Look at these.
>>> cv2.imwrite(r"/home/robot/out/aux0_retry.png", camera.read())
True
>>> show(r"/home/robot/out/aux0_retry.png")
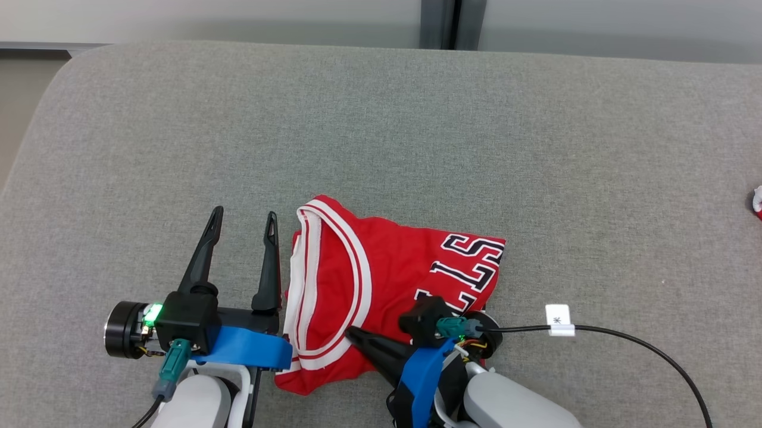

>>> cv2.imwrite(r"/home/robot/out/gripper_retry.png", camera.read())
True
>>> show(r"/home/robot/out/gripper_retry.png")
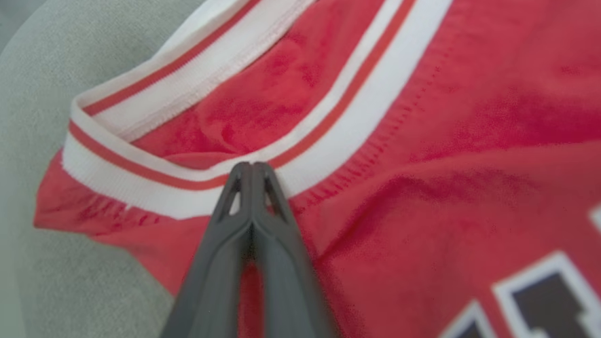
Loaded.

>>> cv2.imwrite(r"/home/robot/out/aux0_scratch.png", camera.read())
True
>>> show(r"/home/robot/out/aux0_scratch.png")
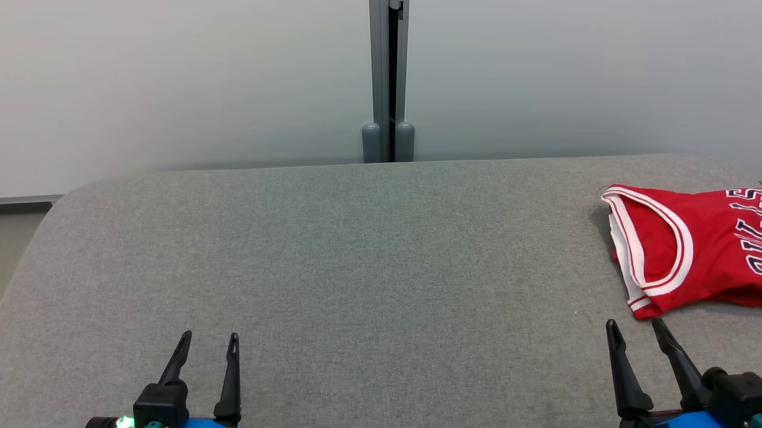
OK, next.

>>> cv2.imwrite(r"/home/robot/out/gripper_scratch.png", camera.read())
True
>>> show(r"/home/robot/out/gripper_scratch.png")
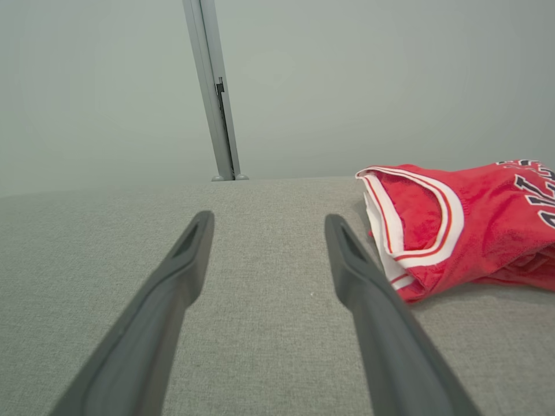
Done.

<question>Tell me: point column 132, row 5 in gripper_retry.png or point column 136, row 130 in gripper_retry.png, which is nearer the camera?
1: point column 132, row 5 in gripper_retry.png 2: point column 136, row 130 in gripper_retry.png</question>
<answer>2</answer>
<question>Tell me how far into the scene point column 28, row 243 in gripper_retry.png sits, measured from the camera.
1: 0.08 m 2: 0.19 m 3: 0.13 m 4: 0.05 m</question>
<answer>3</answer>
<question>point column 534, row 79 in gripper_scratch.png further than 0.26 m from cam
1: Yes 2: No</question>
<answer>1</answer>
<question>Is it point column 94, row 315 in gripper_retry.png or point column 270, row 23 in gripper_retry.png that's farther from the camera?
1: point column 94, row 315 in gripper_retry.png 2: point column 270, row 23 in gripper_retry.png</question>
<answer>2</answer>
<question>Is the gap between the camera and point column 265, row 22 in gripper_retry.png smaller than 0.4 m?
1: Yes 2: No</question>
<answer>1</answer>
